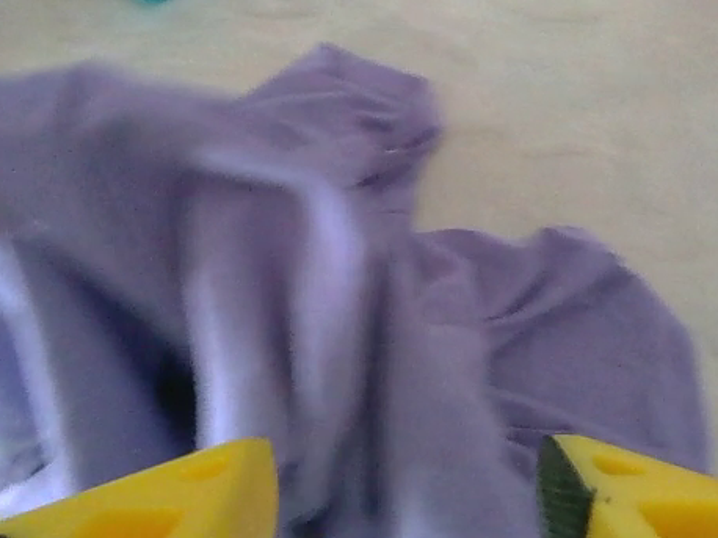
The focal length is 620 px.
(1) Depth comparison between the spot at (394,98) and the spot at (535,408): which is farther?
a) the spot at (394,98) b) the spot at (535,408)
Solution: a)
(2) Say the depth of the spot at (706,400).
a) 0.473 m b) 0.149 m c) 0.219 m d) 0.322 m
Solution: d)
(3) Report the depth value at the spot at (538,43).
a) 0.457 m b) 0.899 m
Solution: a)
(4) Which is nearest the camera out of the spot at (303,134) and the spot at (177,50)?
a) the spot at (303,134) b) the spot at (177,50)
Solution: a)
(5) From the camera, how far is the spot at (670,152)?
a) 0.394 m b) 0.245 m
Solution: a)
